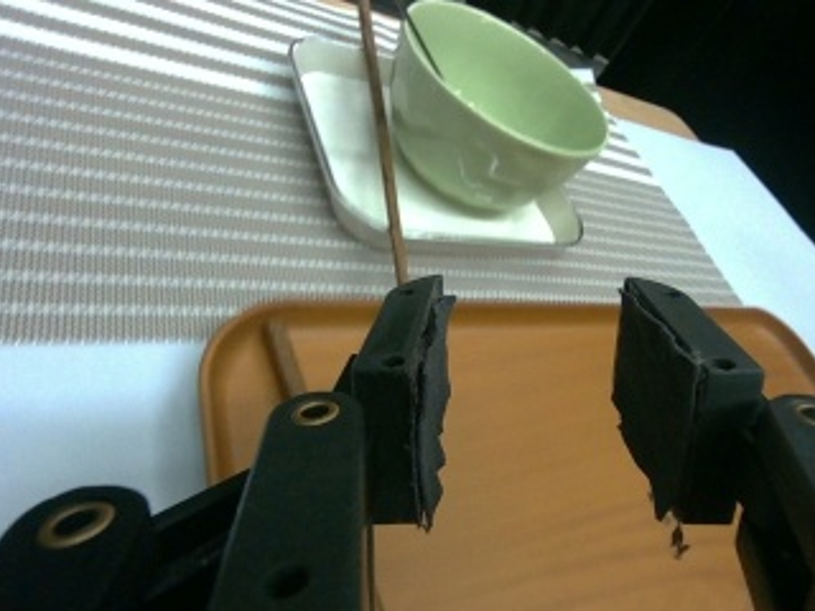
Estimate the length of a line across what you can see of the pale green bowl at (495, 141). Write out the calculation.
True size ≈ 10.2 cm
Edge pixels: (400, 36), (561, 185)
Size in the image = sqrt((561 - 400)^2 + (185 - 36)^2) = 219 px
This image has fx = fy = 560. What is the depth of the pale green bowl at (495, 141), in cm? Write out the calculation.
Distance = focal length * true size / size in the image = 560 * 10.2 / 219 = 26.1 cm
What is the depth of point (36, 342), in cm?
16.2
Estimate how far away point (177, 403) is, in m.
0.170
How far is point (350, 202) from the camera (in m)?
0.244
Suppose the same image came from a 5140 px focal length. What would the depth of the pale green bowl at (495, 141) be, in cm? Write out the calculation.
Distance = focal length * true size / size in the image = 5140 * 10.2 / 219 = 239.4 cm
